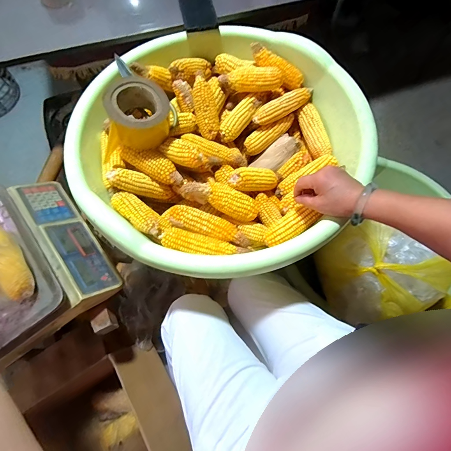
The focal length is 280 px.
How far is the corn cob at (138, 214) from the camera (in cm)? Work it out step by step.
Endpoints: (112, 195), (160, 233)
Actual span ~ 11.6 cm
Apparent span = sqrt((160 - 112)**2 + (233 - 195)**2) = 61 px
Depth = focal length * actual span / apparent span = 280 * 11.6 / 61 = 53.2 cm
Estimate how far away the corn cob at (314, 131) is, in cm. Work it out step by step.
Endpoints: (305, 105), (323, 155)
Actual span ~ 12.0 cm
Apparent span = sqrt((323 - 305)**2 + (155 - 105)**2) = 53 px
Depth = focal length * actual span / apparent span = 280 * 12.0 / 53 = 63.4 cm
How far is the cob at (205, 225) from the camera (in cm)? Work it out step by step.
Endpoints: (163, 213), (241, 235)
Actual span ~ 15.5 cm
Apparent span = sqrt((241 - 163)**2 + (235 - 213)**2) = 81 px
Depth = focal length * actual span / apparent span = 280 * 15.5 / 81 = 53.6 cm
